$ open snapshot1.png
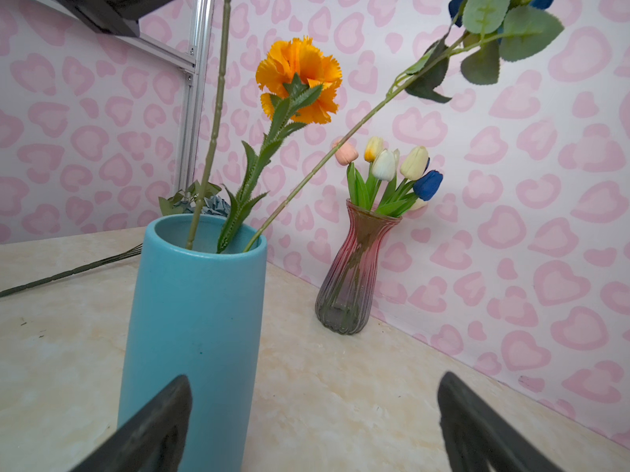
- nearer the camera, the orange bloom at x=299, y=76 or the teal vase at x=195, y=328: The teal vase.
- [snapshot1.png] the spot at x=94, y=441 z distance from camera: 23.6cm.
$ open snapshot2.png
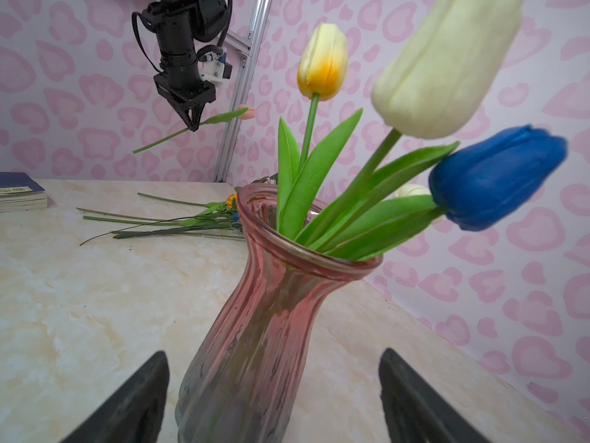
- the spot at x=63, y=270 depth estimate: 30.2cm.
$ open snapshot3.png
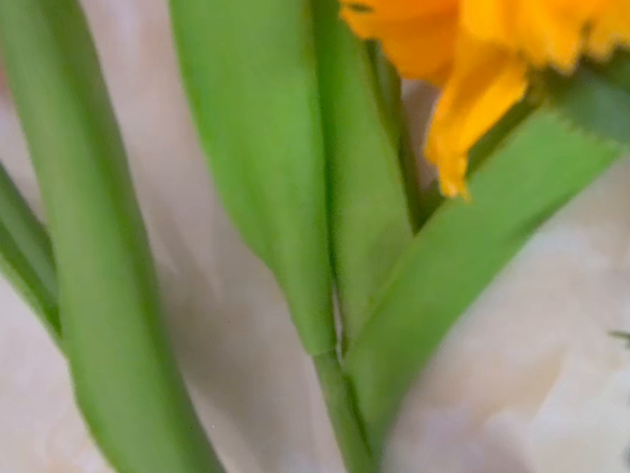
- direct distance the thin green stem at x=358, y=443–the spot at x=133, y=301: 4.3cm.
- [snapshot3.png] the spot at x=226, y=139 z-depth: 8.4cm.
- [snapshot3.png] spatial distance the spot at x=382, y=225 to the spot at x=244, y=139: 2.5cm.
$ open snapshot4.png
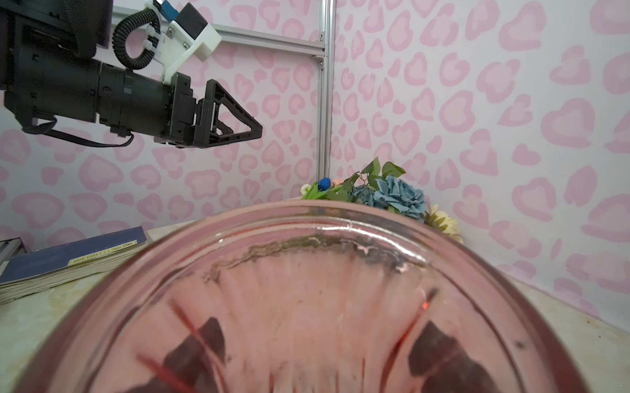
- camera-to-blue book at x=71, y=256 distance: 40.6cm.
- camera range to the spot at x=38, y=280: 35.3cm.
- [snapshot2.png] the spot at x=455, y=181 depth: 10.9cm.
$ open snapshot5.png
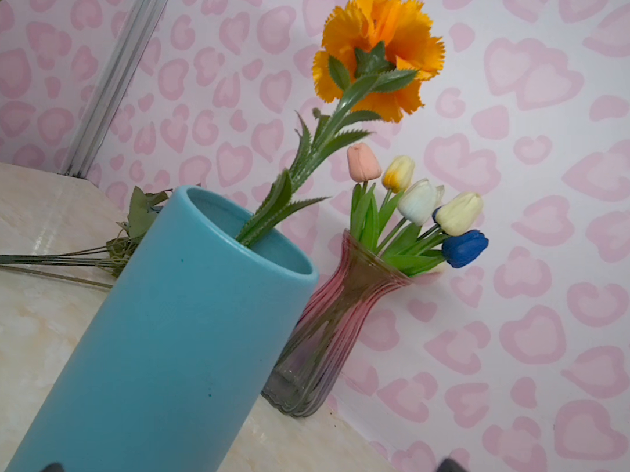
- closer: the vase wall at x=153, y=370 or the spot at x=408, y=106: The vase wall at x=153, y=370.
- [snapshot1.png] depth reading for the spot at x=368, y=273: 46.2cm.
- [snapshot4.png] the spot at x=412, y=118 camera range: 54.8cm.
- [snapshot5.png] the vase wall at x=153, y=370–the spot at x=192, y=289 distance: 3.4cm.
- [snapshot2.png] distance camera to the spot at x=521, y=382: 49.8cm.
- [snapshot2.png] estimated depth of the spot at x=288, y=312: 15.5cm.
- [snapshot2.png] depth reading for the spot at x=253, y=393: 17.1cm.
